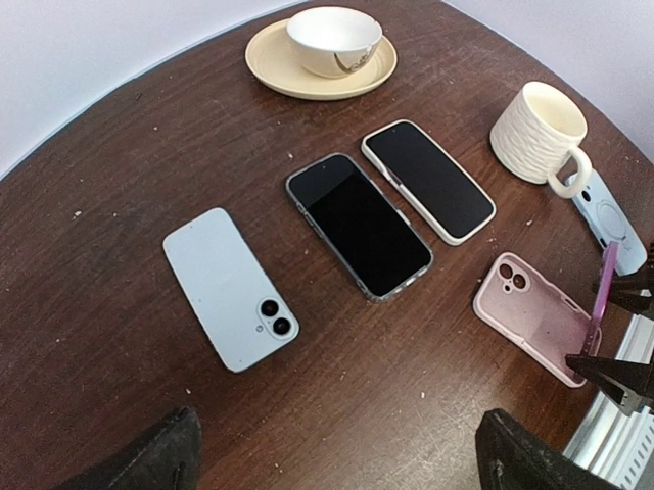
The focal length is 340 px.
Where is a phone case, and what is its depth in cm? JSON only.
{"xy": [226, 285], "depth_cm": 28.5}
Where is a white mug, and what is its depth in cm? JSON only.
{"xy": [542, 128], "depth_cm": 29.9}
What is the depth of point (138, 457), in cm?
6.1
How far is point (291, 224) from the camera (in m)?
0.32
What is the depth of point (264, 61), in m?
0.40
